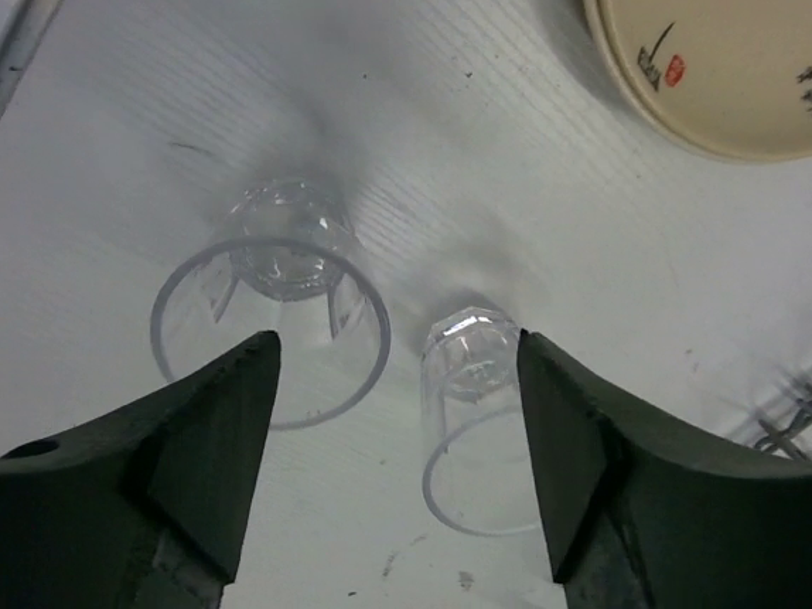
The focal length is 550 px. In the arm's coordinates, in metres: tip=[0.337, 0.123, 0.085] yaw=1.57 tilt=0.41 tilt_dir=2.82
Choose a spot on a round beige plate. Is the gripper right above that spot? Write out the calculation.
Round beige plate: at (737, 27)
Going straight down, the gripper lands at: (375, 249)
Offset right in the picture ≈ 0.119 m
Offset up in the picture ≈ 0.082 m
Picture right, in the arm's axes = (cos(yaw), sin(yaw)) = (cos(1.57), sin(1.57)) = (0.001, 1.000)
Picture up, in the arm's axes = (-sin(yaw), cos(yaw)) = (-1.000, 0.001)
Move = offset right × picture right + offset up × picture up = 0.119 × (0.001, 1.000) + 0.082 × (-1.000, 0.001) = (-0.082, 0.119) m
New position = tip + move = (0.337, 0.123) + (-0.082, 0.119) = (0.255, 0.242) m
Distance to move = √((-0.082)² + 0.119²) = 0.145 m
Lined up (within 0.02 m)? 0.145 ≥ 0.02, so no
